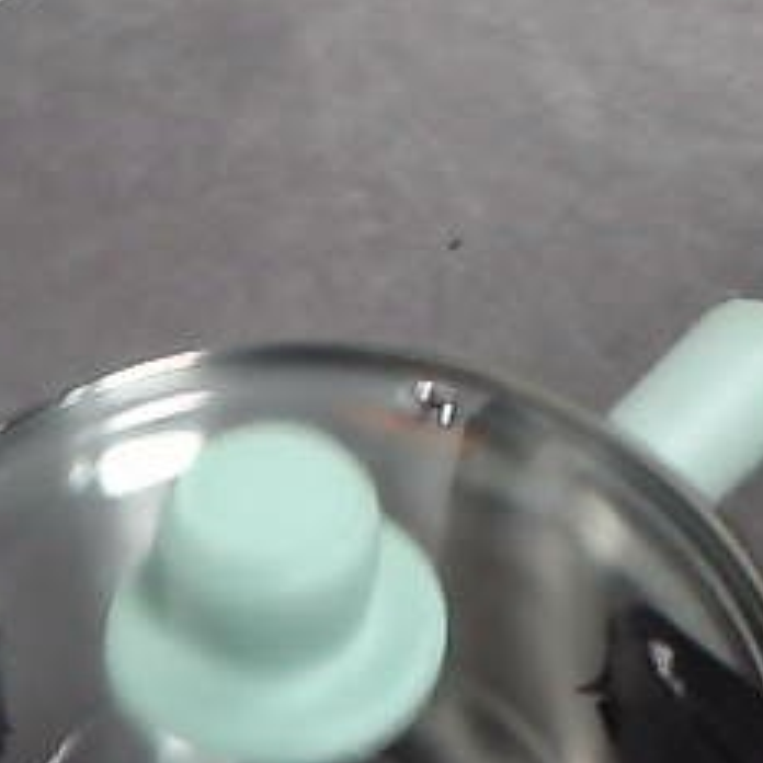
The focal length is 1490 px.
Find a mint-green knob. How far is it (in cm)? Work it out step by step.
Location: (274, 633)
Opposite edges: (215, 757), (363, 471)
Span in pixels = sqrt((363 - 215)**2 + (757 - 471)**2) = 322 px
True span ~ 4.4 cm
Distance = focal length * true span / span in pixels = 1490 * 4.4 / 322 = 20.4 cm
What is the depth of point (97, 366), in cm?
51.1
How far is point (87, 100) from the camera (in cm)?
64.8
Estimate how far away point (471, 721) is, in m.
0.278
